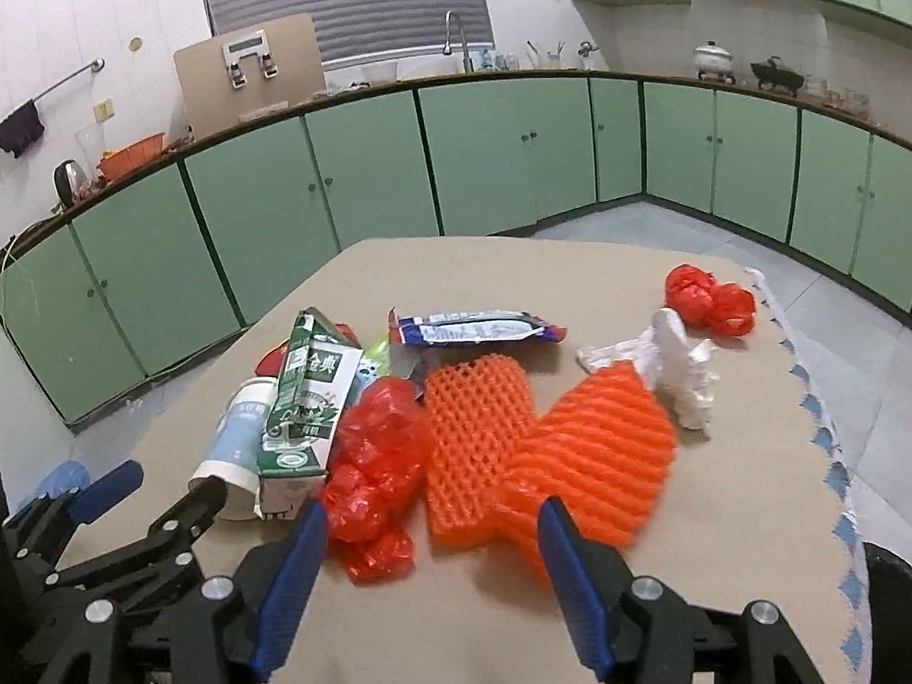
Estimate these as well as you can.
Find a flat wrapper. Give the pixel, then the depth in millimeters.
(477, 328), 320 millimeters
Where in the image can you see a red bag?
(373, 475)
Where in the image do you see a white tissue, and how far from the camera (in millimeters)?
(676, 370), 235 millimeters
